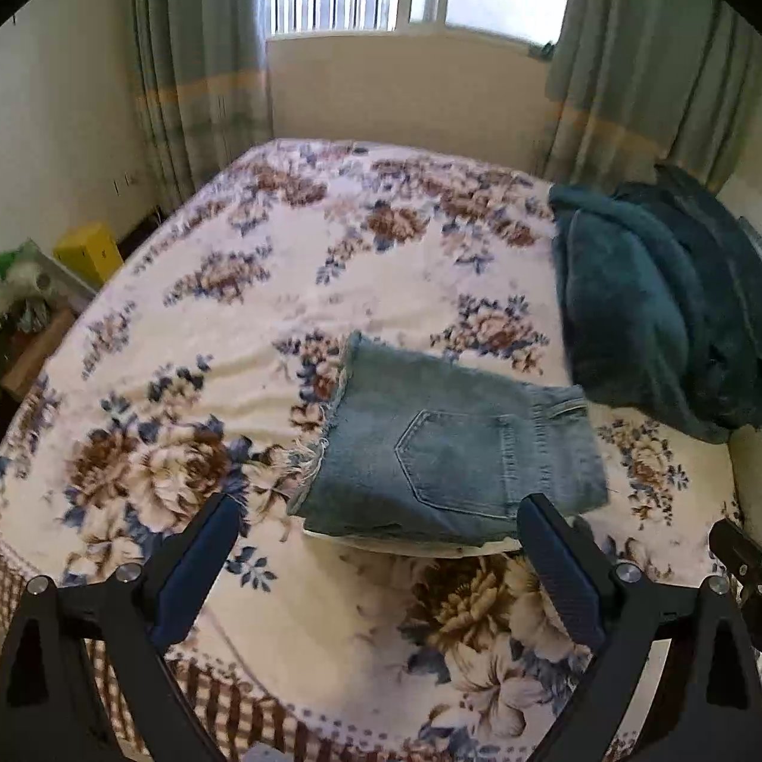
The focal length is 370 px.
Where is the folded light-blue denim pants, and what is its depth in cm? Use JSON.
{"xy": [456, 459], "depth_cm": 39.5}
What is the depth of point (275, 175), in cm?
103.5
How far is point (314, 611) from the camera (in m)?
0.397
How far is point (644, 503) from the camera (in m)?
0.504
